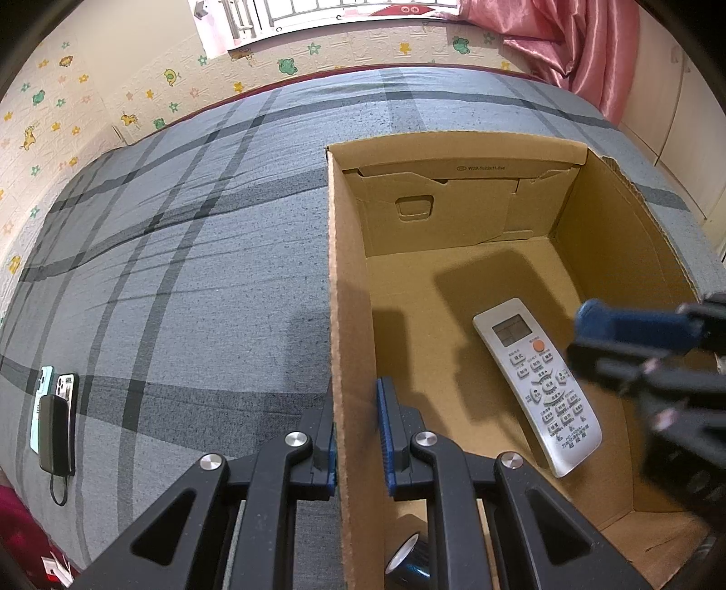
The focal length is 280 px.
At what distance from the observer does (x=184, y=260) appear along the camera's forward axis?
295 millimetres

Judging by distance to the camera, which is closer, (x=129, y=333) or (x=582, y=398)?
(x=582, y=398)

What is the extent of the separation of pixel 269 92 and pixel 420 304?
75.8 cm

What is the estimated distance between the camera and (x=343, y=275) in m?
0.117

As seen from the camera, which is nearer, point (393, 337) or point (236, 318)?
point (393, 337)

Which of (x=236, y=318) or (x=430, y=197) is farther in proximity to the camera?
(x=236, y=318)

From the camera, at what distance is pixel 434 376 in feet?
0.624

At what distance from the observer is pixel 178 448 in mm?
182

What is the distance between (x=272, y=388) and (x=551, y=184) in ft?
0.942

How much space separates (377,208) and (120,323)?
33.5 centimetres

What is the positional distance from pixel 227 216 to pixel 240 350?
0.204 meters

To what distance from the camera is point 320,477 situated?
0.069 meters

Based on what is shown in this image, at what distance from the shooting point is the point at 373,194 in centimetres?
19.2

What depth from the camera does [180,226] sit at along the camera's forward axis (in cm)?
33.6

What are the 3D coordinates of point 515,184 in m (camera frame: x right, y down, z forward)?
(0.127, -0.104, 0.182)

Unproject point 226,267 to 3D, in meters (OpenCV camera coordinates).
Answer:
(-0.142, -0.051, 0.276)

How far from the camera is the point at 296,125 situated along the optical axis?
42.9 cm

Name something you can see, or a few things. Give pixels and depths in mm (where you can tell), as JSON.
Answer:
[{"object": "black power bank", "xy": [56, 434]}, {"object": "white remote control", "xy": [537, 381], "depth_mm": 154}]
